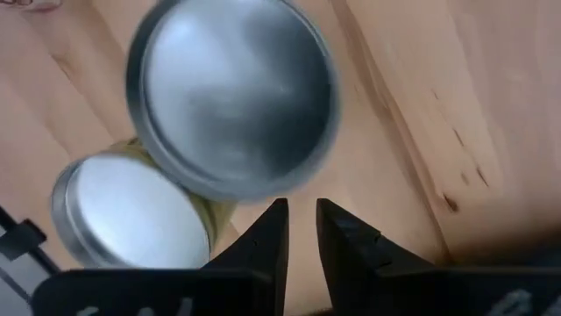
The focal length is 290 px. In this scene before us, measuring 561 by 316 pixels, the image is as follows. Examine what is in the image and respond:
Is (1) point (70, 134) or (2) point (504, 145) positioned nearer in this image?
(2) point (504, 145)

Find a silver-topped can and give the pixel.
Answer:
(233, 96)

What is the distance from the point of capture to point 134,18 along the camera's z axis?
17.4 cm

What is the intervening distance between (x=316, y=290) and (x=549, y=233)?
0.16 m

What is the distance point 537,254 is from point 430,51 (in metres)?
0.15

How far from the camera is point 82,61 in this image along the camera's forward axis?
0.623 ft

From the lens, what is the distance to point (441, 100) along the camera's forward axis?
0.533ft

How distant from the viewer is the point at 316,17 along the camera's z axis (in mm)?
157

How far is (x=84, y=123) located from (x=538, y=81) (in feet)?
0.95

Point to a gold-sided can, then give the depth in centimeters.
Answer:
(131,215), 11.4 centimeters

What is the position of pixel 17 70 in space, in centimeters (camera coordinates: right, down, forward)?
(-18.5, -6.3, 20.1)

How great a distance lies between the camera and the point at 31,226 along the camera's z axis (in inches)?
10.03

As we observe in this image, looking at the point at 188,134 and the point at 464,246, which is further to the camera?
the point at 464,246

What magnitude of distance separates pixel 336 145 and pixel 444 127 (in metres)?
0.06

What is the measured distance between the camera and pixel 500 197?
0.18 meters

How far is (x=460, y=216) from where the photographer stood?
0.612 feet

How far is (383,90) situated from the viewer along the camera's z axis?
0.17 metres

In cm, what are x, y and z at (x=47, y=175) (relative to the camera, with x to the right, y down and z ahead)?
(-19.1, 1.3, 23.3)
